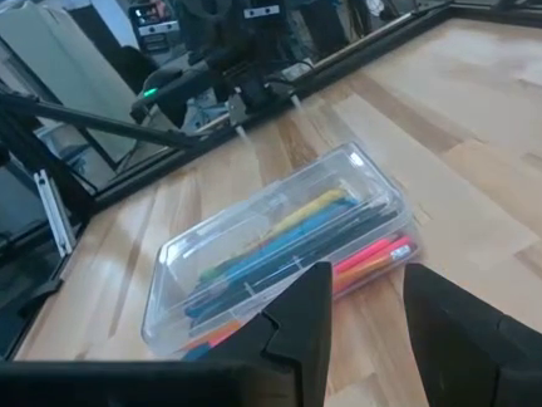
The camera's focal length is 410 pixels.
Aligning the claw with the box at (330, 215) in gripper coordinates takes 1.1 centimeters to the left and 6.7 centimeters down.
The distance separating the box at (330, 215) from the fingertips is 22.5 centimeters.
